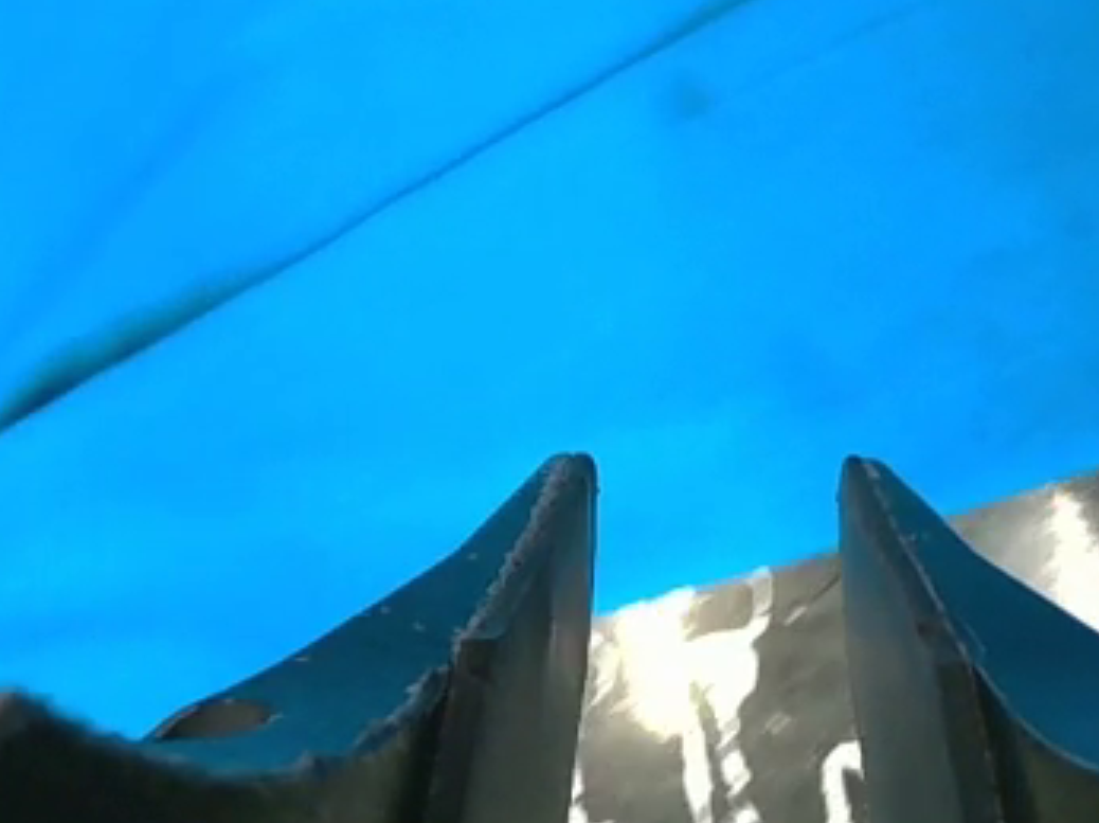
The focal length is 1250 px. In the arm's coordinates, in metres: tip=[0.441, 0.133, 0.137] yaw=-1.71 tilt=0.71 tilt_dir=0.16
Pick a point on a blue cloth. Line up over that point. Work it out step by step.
Blue cloth: pixel (1002, 23)
Going straight down, the gripper lands at: (857, 308)
Offset right in the picture ~ 0.028 m
Offset up in the picture ~ 0.058 m
Picture right, in the arm's axes = (cos(yaw), sin(yaw)) = (cos(-1.71), sin(-1.71)) = (-0.139, -0.990)
Picture up, in the arm's axes = (-sin(yaw), cos(yaw)) = (0.990, -0.139)
Move = offset right * picture right + offset up * picture up = 0.028 * (-0.139, -0.990) + 0.058 * (0.990, -0.139) = (0.054, -0.036) m
New position = tip + move = (0.441, 0.133) + (0.054, -0.036) = (0.495, 0.097) m
Distance to move = sqrt(0.054**2 + (-0.036)**2) = 0.065 m
Lined up already (within 0.02 m)? 0.065 >= 0.02, so no
